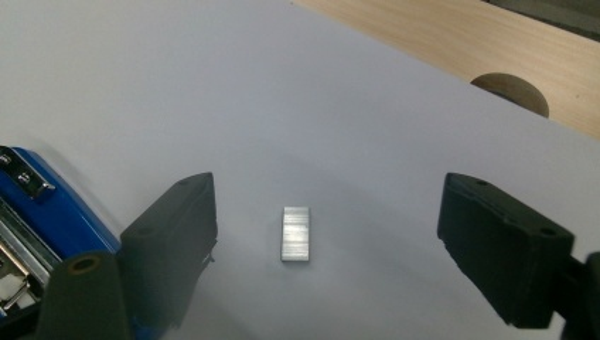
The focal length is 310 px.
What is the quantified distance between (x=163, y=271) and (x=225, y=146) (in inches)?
4.12

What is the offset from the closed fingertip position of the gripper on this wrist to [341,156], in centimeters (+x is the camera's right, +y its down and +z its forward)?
(1.3, -1.3, 4.6)

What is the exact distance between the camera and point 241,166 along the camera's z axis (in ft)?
0.520

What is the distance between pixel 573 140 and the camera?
0.155m

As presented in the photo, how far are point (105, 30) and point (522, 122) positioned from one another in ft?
0.867

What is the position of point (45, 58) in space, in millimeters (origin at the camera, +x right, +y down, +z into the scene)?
(-166, -72, 200)

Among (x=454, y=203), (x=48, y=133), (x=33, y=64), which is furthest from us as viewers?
(x=33, y=64)

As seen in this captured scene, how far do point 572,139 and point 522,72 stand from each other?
67 mm

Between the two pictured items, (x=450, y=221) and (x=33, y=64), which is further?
(x=33, y=64)

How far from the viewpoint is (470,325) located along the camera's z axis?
0.403ft

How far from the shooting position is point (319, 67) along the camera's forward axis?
18.3 cm

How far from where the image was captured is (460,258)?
87 mm

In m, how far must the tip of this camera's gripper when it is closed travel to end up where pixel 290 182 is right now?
0.043

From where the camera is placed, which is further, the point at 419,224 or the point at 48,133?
the point at 48,133

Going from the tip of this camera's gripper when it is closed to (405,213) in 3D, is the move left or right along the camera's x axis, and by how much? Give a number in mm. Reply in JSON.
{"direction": "right", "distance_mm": 41}

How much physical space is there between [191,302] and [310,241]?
5.8cm

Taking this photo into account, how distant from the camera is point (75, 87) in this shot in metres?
0.188

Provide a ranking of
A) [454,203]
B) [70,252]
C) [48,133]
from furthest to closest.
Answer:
[48,133] > [70,252] > [454,203]

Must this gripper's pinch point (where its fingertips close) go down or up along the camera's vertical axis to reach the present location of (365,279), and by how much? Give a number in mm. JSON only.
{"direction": "down", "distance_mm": 41}

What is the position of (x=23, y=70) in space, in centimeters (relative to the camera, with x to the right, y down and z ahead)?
(-17.7, -6.4, 19.6)

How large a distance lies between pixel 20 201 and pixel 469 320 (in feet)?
0.663

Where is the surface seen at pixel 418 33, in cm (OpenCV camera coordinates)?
(8.6, -9.9, 22.1)

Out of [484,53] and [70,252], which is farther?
[484,53]

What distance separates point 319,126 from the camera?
0.166 m

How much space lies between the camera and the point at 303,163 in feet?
0.517

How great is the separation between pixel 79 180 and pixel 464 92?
21.4cm

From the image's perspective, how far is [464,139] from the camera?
15.8 centimetres
